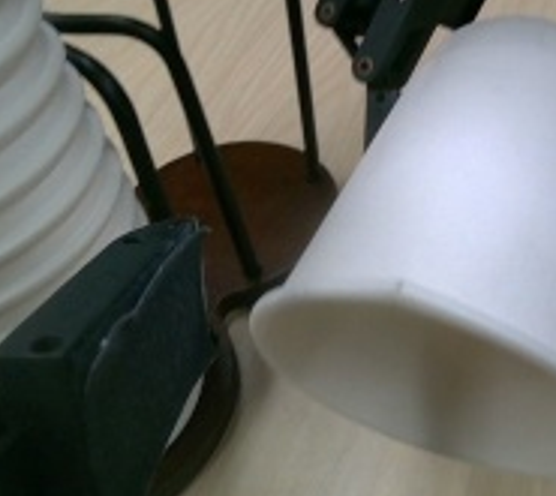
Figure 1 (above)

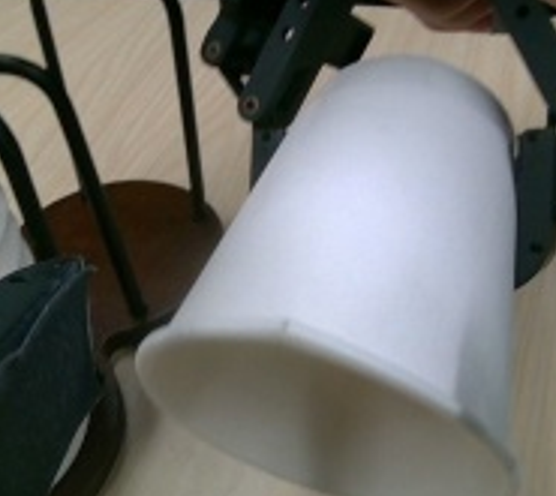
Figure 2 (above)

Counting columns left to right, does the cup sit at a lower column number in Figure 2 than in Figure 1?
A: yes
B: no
A: yes
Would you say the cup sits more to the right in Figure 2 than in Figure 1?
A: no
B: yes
A: no
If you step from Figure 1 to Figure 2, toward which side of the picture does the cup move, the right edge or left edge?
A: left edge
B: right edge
A: left edge
